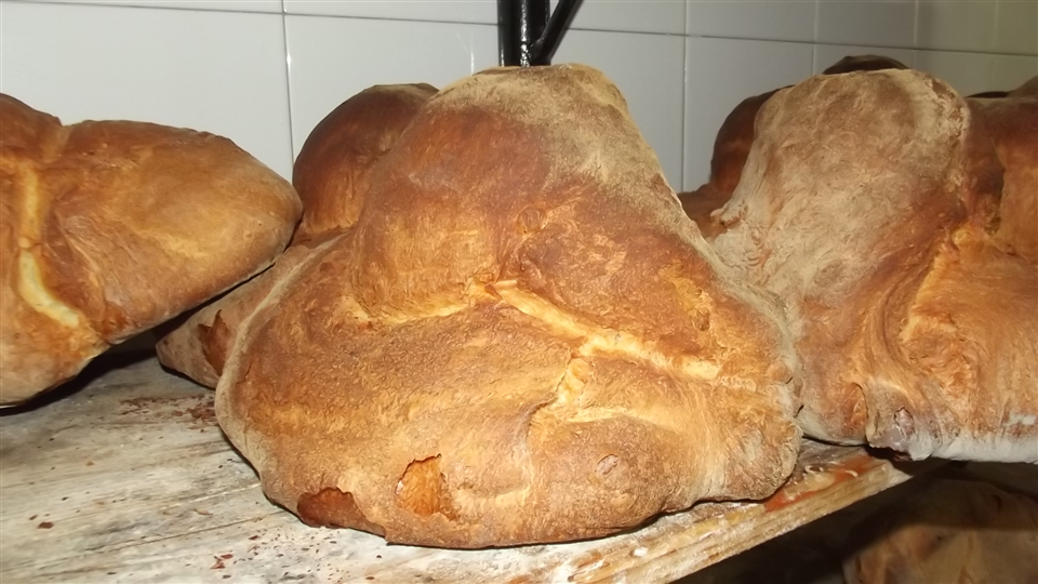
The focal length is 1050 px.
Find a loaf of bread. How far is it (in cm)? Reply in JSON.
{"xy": [510, 337], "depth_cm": 63.5}
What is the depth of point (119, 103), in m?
0.928
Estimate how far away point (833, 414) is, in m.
0.711
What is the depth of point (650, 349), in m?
0.642
